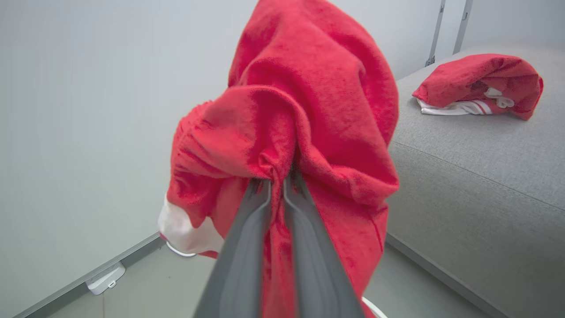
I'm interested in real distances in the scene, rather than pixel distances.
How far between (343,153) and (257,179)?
0.038 m

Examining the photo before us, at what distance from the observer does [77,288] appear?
0.601 metres

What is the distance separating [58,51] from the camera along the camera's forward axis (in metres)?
0.378

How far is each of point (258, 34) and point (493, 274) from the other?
49.5 cm

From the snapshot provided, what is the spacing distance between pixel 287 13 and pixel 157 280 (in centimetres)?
75.8

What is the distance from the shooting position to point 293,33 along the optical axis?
0.090 metres

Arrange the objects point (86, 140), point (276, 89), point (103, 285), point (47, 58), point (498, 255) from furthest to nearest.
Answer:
point (103, 285)
point (86, 140)
point (47, 58)
point (498, 255)
point (276, 89)

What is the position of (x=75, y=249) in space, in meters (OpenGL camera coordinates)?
(-0.528, -0.249, -0.519)

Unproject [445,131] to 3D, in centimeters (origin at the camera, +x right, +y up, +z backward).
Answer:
(30.0, 3.7, -39.8)

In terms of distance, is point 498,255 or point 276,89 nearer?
point 276,89

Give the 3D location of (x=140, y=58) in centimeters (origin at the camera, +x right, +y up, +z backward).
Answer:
(-31.3, 20.3, -46.3)

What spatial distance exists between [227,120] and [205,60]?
538mm

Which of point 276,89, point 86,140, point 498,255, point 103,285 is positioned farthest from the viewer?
point 103,285

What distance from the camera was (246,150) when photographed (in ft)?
0.287

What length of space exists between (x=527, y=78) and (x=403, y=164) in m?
0.231

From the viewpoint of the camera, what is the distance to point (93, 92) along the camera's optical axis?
434mm

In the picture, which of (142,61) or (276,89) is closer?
(276,89)

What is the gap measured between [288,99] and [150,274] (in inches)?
30.24

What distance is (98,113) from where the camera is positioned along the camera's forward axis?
0.452 metres

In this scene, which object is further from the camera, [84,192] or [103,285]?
[103,285]

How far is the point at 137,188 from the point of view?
563 millimetres

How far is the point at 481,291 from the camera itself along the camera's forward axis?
1.189 feet

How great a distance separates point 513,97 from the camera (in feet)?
1.200
